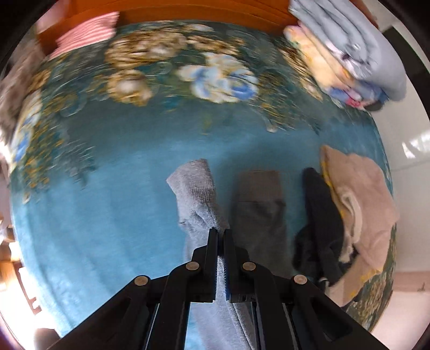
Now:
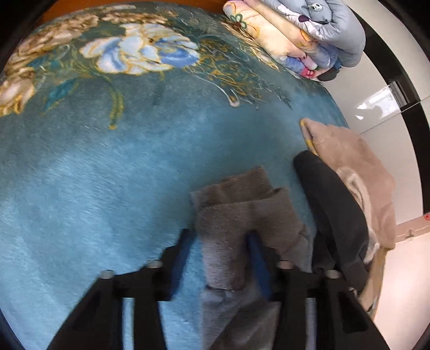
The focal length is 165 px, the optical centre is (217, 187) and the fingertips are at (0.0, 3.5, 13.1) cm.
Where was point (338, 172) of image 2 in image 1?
[338, 189]
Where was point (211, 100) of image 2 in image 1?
[257, 126]
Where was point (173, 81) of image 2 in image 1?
[237, 111]
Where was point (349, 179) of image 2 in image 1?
[344, 196]
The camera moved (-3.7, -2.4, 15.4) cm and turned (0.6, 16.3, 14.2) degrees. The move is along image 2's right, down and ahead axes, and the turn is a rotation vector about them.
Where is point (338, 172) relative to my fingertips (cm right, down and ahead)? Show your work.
Same point in image 1: (338, 189)
Lens distortion: large, but it mostly cancels out here
Without the rotation = (338, 189) rotated by (-0.6, -16.3, -14.2) degrees = (275, 170)
Shift in x = 275 - 338 = -63 px
Pixels from centre = 275 - 217 = 58 px
Depth = (focal length * move right - pixels from centre * move ahead) / shift = (165 * (-3.7) - 58 * 15.4) / (-63) = (-610.5 - 893.2) / (-63) = -1503.7 / (-63) = 23.9 cm
Right of the camera: about 21.8 cm
Down from the camera: about -2.8 cm
From the fingertips = (right, down, depth) - fingertips = (21.8, -2.8, 23.9) - (0.0, 3.5, 13.1) = (21.8, -6.3, 10.8) cm
Between the fingers? no
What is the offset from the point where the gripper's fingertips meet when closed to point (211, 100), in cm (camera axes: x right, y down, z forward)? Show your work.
Same point in image 1: (257, 126)
Lens distortion: large, but it mostly cancels out here
Without the rotation = (257, 126) rotated by (-0.6, -16.3, -14.2) degrees = (194, 127)
Shift in y = 127 - 100 = 27 px
Pixels from centre = 127 - 187 = -60 px
Depth = (focal length * move down - pixels from centre * move ahead) / shift = (165 * (-2.4) - (-60) * 15.4) / 27 = (-396 - (-924)) / 27 = 528 / 27 = 19.6 cm
Right of the camera: about -0.8 cm
Down from the camera: about -11.5 cm
From the fingertips = (right, down, depth) - fingertips = (-0.8, -11.5, 19.6) - (0.0, 3.5, 13.1) = (-0.8, -15.0, 6.5) cm
Between the fingers? no
